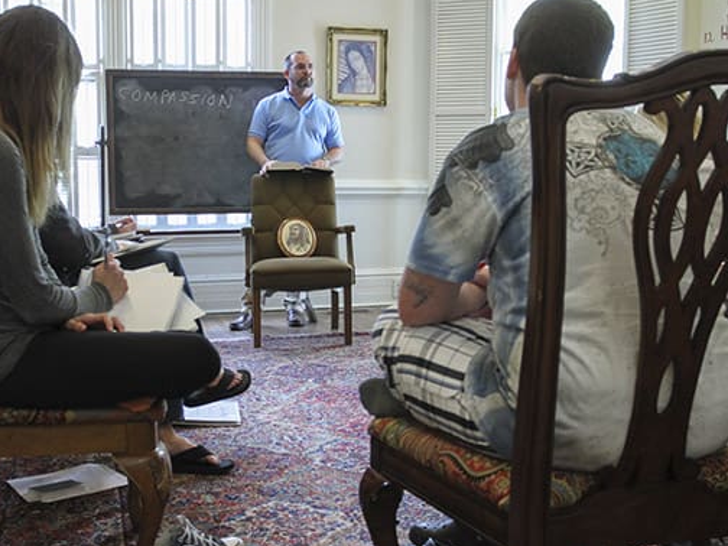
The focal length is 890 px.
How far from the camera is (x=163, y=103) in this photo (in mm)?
5239

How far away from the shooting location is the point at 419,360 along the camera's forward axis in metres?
1.41

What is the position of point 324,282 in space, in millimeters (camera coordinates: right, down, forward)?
(-208, 49, 4632)

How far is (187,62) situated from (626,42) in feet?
8.96

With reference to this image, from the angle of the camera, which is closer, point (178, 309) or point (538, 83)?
point (538, 83)

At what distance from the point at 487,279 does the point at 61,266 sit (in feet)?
5.39

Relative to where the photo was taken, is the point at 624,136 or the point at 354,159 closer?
the point at 624,136

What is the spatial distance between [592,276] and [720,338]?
0.25 metres

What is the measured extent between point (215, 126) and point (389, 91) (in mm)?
1374

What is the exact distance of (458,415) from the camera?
1353mm

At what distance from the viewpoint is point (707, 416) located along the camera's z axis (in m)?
1.30

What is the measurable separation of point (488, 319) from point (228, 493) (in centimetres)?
125

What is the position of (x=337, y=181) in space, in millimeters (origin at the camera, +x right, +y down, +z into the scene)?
(-183, -624, 6059)

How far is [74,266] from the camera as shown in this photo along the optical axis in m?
2.70

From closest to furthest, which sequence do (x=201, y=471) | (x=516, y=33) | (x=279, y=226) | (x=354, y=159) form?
1. (x=516, y=33)
2. (x=201, y=471)
3. (x=279, y=226)
4. (x=354, y=159)

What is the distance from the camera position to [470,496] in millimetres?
1336

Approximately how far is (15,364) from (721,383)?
1.23 metres

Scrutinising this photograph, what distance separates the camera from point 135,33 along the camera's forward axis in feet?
18.2

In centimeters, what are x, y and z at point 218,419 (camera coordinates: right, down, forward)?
(-52, 53, 318)

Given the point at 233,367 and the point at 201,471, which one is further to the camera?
the point at 233,367

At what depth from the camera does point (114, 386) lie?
1.69m

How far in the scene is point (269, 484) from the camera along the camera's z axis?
2.55 metres

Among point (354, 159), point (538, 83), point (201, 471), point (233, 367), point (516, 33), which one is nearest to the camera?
point (538, 83)
